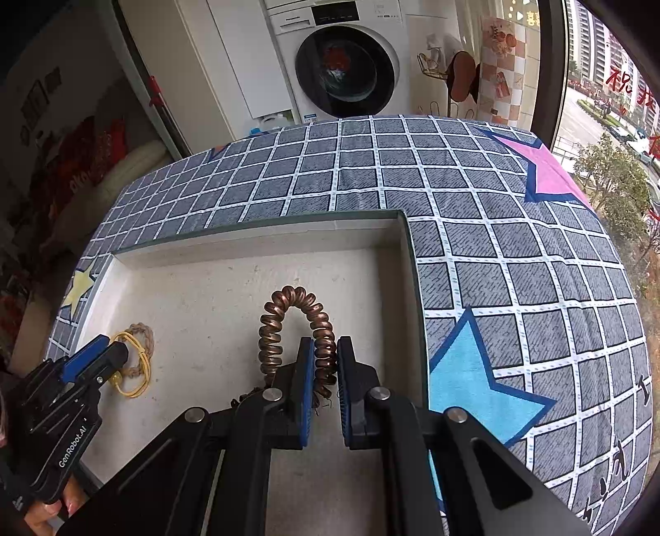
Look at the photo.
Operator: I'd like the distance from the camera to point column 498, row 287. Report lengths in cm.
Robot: about 13.9 cm
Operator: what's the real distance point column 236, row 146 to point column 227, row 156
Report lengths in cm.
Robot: about 2.2 cm
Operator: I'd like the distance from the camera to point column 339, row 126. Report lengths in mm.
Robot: about 293 mm
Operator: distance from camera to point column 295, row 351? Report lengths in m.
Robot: about 0.144 m
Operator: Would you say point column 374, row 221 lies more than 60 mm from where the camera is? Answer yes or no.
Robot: yes
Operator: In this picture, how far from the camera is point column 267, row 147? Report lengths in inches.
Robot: about 11.9 in
